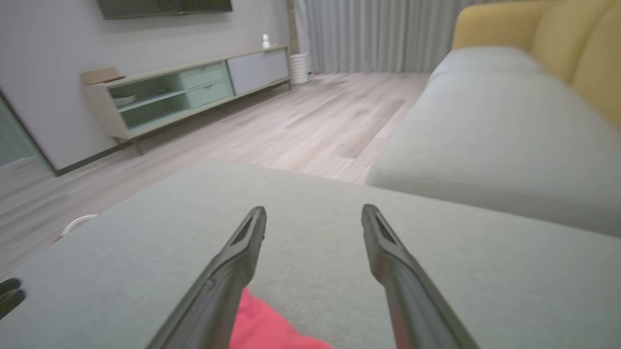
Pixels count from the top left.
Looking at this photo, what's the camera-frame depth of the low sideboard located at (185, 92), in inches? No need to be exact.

About 74 in from the camera.

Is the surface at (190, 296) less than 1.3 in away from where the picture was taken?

No

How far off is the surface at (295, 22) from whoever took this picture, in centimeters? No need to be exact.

Its depth is about 302 cm.

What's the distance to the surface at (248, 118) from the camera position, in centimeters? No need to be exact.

Roughly 219 cm from the viewpoint.

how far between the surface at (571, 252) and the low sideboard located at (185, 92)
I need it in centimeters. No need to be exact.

roughly 225 cm

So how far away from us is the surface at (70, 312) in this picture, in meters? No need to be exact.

It's about 0.28 m away.

